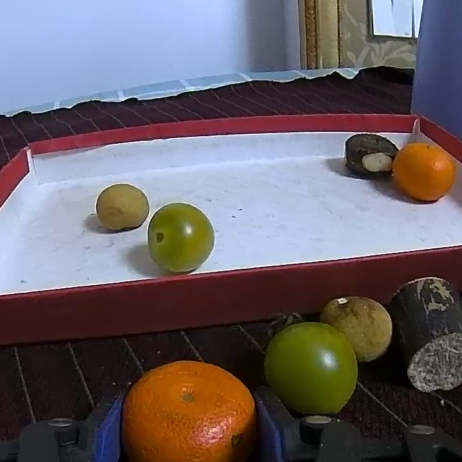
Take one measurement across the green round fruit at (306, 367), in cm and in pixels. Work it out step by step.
True span ≈ 3.3 cm
Opposite edges: (263, 367), (358, 367)
Span in pixels = 358 - 263 = 95 px
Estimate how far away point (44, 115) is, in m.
0.546
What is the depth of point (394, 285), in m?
0.194
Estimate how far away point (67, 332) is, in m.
0.202
